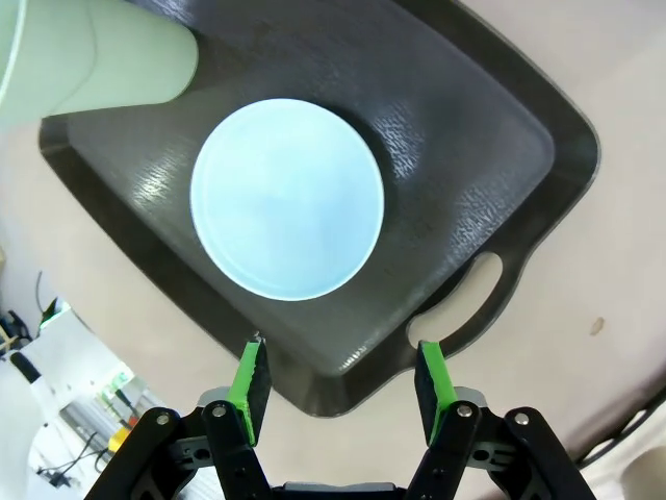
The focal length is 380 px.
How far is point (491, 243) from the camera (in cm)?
23.4
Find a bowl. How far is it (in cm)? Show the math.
Location: (286, 198)
Edges: (286, 99), (286, 300)
Span in pixels = 300 - 99 = 201 px
Real span ≈ 11.4 cm
Depth = focal length · real span / span in pixels = 380 · 11.4 / 201 = 21.6 cm
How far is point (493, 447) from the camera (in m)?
0.09
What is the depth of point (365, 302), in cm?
27.0
